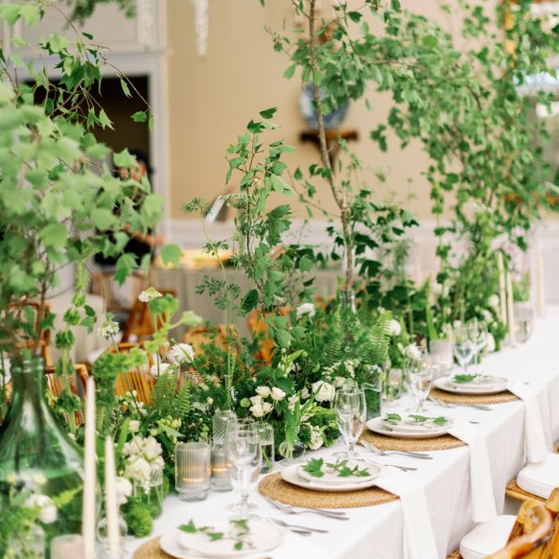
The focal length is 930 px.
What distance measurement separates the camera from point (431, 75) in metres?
3.56

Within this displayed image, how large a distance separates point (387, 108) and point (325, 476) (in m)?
6.71

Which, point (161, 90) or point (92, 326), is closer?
point (92, 326)

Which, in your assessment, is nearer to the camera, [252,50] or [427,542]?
[427,542]

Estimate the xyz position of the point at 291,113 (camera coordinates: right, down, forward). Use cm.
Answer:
(12, -155, 875)

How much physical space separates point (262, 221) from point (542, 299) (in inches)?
113

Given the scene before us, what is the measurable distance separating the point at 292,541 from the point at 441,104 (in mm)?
2425

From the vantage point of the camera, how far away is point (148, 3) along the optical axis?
919cm

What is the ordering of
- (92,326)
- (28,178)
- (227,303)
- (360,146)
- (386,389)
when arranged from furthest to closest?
(360,146), (386,389), (227,303), (92,326), (28,178)

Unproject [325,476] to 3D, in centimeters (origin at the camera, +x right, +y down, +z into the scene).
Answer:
(10, 41, 197)

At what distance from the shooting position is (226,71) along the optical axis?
9.04 meters

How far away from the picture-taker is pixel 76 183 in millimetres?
1377

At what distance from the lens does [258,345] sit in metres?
2.38

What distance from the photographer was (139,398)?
3147mm

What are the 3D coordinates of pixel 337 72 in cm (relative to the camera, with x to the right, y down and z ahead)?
(19, -68, 305)

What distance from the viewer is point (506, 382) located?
296 cm

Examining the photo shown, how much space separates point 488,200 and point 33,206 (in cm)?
325

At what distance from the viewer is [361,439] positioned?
2.34 metres

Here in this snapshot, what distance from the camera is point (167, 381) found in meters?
2.06

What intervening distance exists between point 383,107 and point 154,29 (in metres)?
2.49

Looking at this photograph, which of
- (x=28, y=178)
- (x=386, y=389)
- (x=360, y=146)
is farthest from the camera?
(x=360, y=146)

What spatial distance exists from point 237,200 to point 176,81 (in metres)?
7.27
